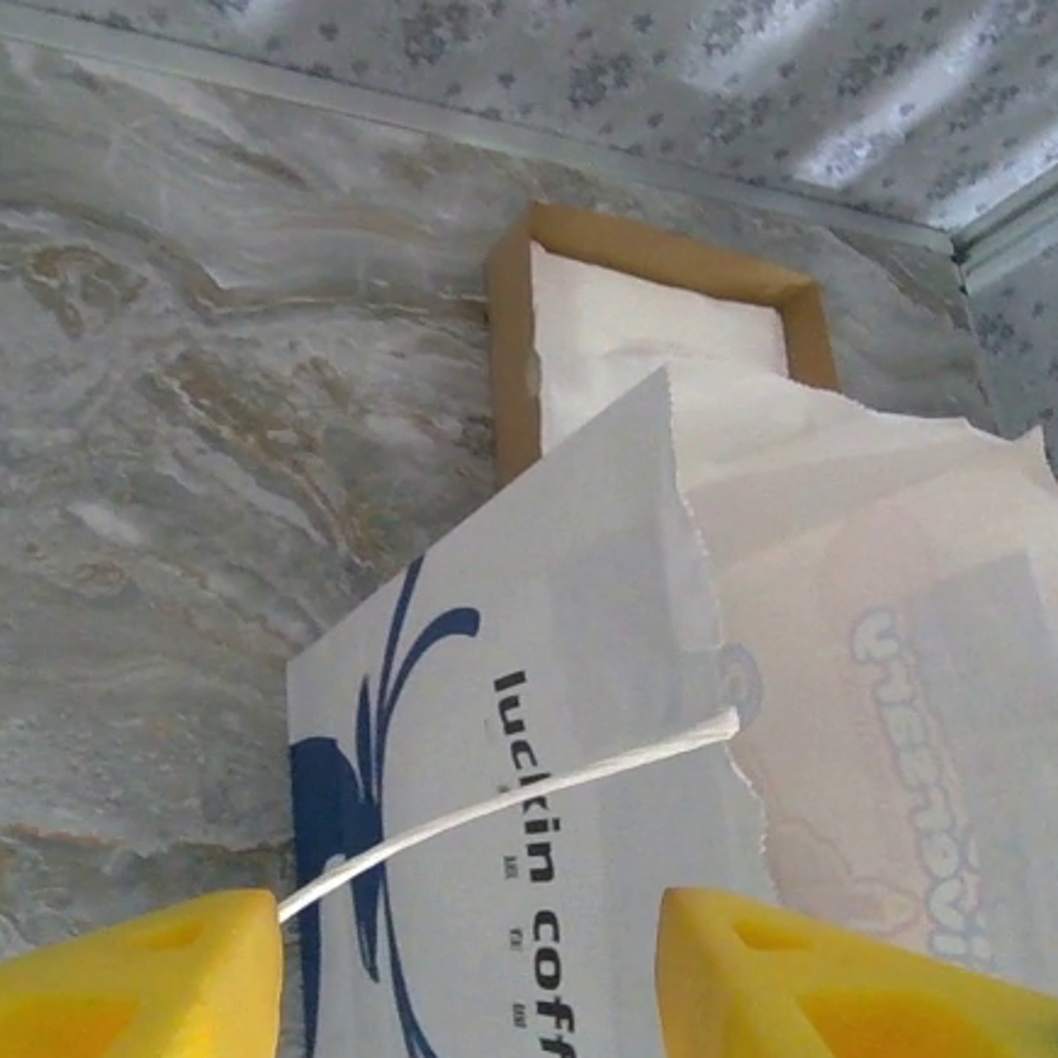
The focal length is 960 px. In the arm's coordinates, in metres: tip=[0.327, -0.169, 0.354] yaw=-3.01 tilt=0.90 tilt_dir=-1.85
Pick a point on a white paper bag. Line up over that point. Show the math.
White paper bag: pixel (589, 560)
Spot straight below the gripper: (93, 940)
Error right in the image ~ 0.065 m
Error up in the image ~ 0.078 m
Image right, in the arm's axes = (cos(yaw), sin(yaw)) = (cos(-3.01), sin(-3.01)) = (-0.991, -0.131)
Image up, in the arm's axes = (-sin(yaw), cos(yaw)) = (0.131, -0.991)
Move = error right * image right + error up * image up = 0.065 * (-0.991, -0.131) + 0.078 * (0.131, -0.991) = (-0.054, -0.086) m
Goal = tip + move = (0.327, -0.169) + (-0.054, -0.086) = (0.273, -0.255) m
Length of the move = sqrt((-0.054)**2 + (-0.086)**2) = 0.102 m
Lined up to begin with (within 0.02 m)? 0.102 >= 0.02, so no
